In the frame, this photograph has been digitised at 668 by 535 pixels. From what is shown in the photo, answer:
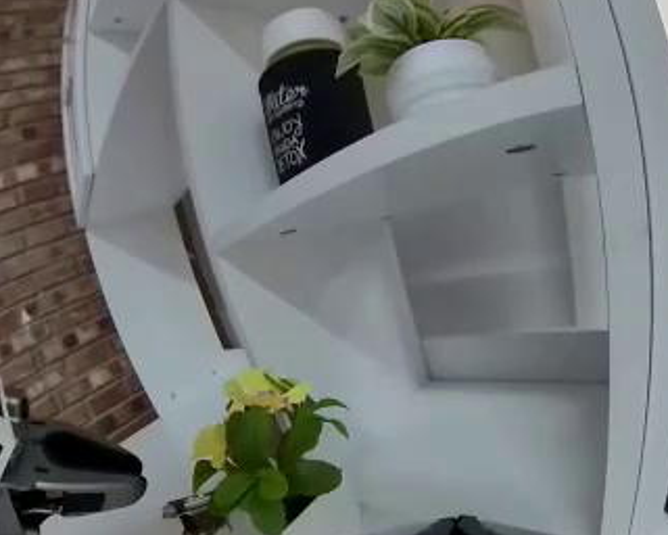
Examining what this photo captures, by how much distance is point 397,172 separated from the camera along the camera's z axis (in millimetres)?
154

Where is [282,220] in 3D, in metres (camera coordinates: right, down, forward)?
(-0.032, -0.029, 0.213)

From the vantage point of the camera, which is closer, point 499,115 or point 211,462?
point 499,115

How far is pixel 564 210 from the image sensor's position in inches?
13.03

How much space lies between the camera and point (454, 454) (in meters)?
0.243

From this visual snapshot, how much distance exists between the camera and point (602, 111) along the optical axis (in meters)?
0.073

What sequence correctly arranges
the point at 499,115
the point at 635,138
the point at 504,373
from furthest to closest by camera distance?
the point at 504,373
the point at 499,115
the point at 635,138

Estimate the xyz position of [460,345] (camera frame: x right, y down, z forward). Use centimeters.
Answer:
(15.7, 9.6, 37.2)

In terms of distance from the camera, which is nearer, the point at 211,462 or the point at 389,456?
the point at 211,462

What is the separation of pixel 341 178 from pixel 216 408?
0.663 meters

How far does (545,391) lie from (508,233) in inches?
8.86

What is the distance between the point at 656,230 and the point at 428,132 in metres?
0.088

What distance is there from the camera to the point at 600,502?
0.117 m

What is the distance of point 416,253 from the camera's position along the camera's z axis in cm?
51.2

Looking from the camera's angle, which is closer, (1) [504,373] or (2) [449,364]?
(1) [504,373]

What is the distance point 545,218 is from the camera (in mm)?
353

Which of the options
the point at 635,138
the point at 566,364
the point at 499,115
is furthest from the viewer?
the point at 566,364

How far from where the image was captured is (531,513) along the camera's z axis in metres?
0.142

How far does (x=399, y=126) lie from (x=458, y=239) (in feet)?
1.181

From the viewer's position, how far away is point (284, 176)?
0.829ft

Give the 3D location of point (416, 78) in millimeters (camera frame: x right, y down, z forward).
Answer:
(32, -91, 145)

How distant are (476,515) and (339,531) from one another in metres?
0.106

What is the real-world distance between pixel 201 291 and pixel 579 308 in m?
0.914
